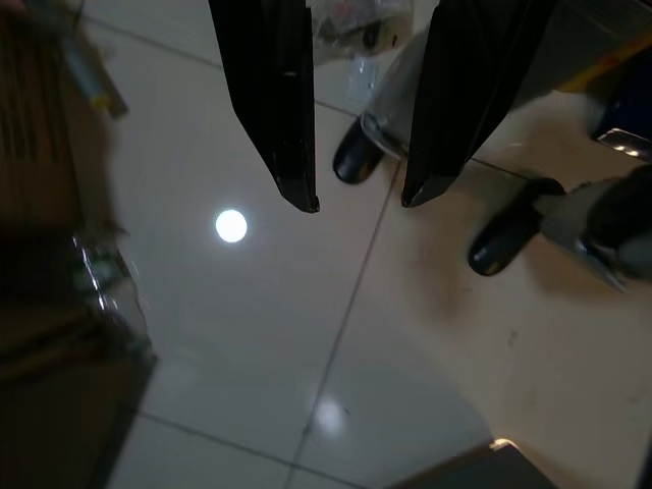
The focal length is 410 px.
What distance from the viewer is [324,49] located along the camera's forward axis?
23.62 inches

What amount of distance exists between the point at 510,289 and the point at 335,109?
400 mm

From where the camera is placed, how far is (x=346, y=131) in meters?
0.62

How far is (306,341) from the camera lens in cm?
64.9

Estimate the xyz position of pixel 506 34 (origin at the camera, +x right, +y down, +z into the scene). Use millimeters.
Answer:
(28, -34, 63)

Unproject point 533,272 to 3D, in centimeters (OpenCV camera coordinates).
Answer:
(33.5, 3.1, 65.1)

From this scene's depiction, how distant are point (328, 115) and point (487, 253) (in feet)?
1.05

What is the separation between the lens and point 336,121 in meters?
0.61

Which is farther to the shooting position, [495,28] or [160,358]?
[160,358]

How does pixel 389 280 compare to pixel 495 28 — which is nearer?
pixel 495 28

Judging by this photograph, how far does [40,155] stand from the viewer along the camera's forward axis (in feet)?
1.77

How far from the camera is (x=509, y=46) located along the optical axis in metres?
0.06

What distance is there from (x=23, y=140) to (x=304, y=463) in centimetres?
62.5

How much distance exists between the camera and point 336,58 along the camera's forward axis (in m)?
0.61

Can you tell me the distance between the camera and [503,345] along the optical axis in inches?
26.01

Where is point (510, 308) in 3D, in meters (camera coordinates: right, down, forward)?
(0.301, 0.090, 0.656)

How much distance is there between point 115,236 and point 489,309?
1.995ft

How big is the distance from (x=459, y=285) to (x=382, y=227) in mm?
157

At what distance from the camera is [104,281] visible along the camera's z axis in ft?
2.03

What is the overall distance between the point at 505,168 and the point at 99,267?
2.141 ft
